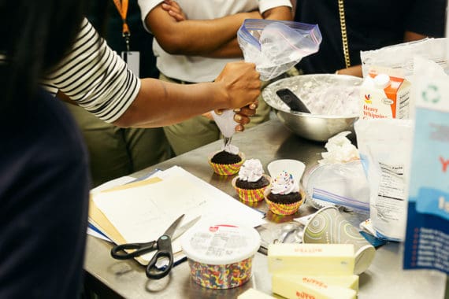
| the butter box at <311, 259> observed depth (meters) | 1.11 |
| point <239, 68> depth beyond the plastic tub of sprinkles at <220, 255> (meters) | 0.44 |
| the butter box at <311, 259> distance from point <239, 68> (meters) | 0.59 |
| range to the clear plastic ziploc bag at <276, 44> (meters) | 1.57 |
| distance camera to the scissors (meters) | 1.25 |
